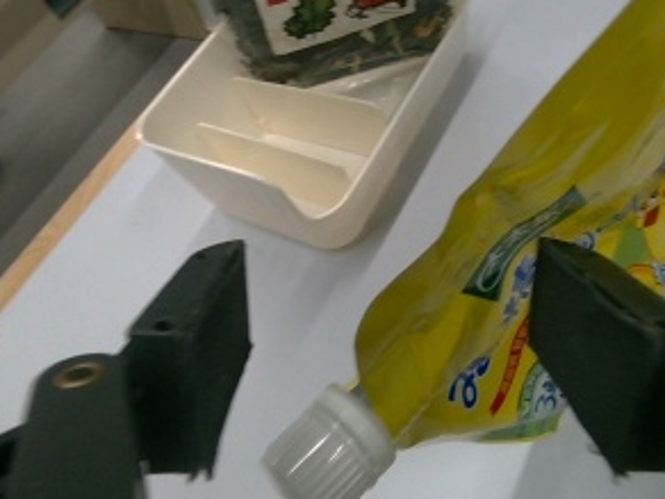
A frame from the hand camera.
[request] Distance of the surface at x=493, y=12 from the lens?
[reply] 406 millimetres
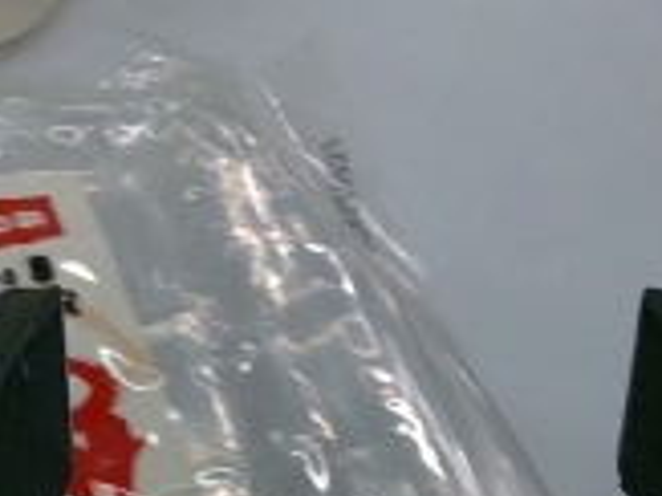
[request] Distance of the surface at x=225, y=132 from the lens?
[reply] 220 millimetres
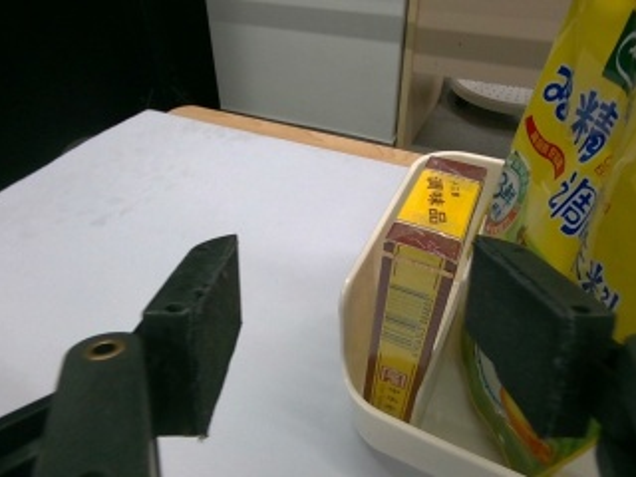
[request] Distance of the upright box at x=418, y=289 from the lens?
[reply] 145 millimetres
